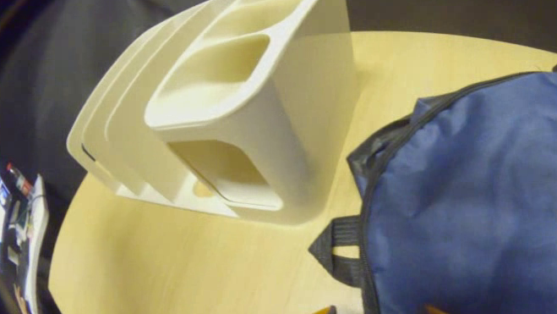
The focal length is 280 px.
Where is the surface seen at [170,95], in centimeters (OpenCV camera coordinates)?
(-8.7, -5.7, 20.1)

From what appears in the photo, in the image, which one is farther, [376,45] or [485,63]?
[376,45]

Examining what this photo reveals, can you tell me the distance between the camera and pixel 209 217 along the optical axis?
33.4 centimetres

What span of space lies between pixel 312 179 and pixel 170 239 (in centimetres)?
22.8

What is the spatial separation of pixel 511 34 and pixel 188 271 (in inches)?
28.13

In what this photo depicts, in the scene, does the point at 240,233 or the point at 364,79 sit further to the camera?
the point at 364,79

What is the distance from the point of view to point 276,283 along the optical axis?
243 mm

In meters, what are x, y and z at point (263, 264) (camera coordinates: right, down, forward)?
(-0.020, 0.118, 0.262)

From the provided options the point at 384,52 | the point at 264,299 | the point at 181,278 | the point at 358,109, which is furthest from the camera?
the point at 384,52

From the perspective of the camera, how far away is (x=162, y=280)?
0.999ft

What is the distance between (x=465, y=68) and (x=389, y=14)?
0.803 ft

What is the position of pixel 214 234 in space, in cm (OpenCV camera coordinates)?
(-8.0, 9.7, 31.3)

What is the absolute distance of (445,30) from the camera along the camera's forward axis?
0.467 metres

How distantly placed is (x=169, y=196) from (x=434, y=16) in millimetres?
602

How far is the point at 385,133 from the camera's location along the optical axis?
26.1 centimetres

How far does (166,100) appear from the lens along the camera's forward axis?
0.197m

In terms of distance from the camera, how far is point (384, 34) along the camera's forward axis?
531 mm

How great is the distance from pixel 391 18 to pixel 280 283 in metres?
0.598

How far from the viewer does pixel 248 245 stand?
0.934 ft

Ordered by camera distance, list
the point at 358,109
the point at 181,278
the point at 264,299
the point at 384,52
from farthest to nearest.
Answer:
the point at 384,52 → the point at 358,109 → the point at 181,278 → the point at 264,299

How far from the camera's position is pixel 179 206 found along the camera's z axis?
36.8 cm

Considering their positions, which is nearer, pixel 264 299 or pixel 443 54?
pixel 264 299

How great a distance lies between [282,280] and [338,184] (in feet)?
0.411
